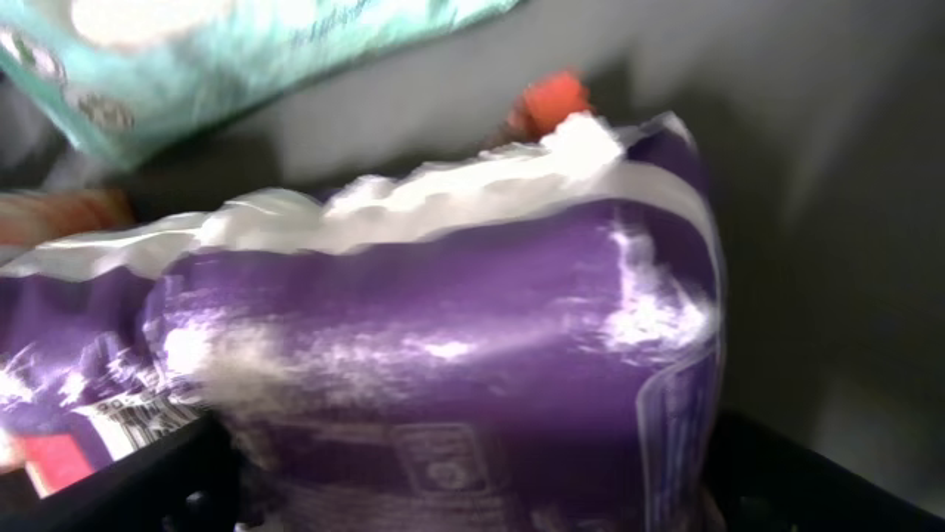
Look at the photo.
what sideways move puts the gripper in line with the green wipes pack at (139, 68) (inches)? 2.9 in to the left
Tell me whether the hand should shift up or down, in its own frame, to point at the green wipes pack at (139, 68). up
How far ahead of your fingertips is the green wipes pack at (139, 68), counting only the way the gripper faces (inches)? 1.6 in
